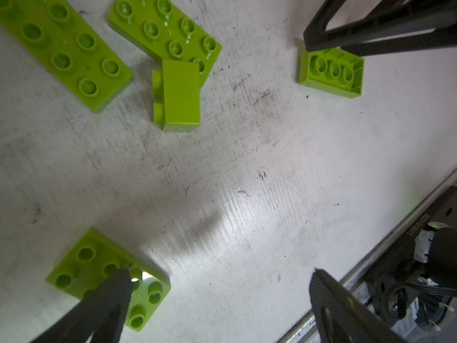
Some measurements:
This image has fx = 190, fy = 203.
Question: Left of the end effector or right of it, where's the square green brick at (331, 68)?
Answer: Pretty sure it's right.

Question: How far is the square green brick at (331, 68) beyond where the jaws currently end, along the gripper axis?
Answer: About 0.122 m, forward only.

Question: Based on the wrist camera, what up or down move of the end effector aligns it with the square green brick at (331, 68)?
Answer: Go 0.088 m up.

